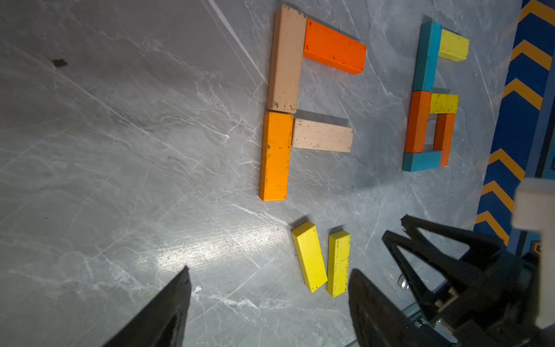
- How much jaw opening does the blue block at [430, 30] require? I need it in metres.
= 0.032
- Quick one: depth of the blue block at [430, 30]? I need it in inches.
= 11.1
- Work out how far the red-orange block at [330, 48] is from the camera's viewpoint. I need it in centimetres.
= 21.1
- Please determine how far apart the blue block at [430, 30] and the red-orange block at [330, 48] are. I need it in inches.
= 7.7
